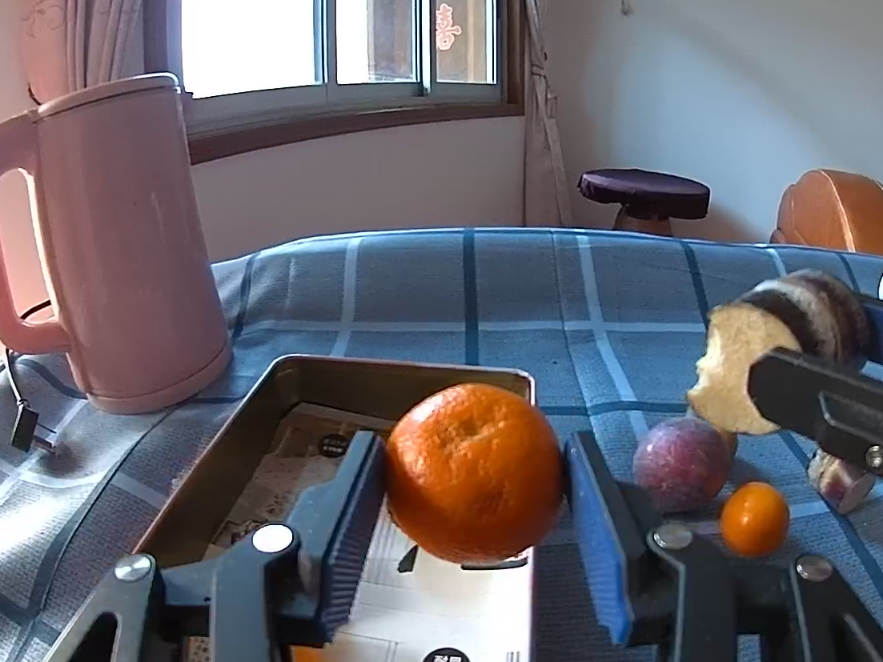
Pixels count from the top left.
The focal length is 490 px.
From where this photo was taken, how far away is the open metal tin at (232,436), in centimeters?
21.5 cm.
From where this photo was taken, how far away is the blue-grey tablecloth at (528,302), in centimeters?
40.8 cm.
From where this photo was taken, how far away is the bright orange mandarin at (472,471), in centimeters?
10.5 cm.
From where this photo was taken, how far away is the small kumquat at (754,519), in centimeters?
18.2 cm.
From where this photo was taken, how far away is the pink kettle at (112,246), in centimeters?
25.3 cm.
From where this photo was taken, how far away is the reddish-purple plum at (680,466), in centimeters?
20.3 cm.
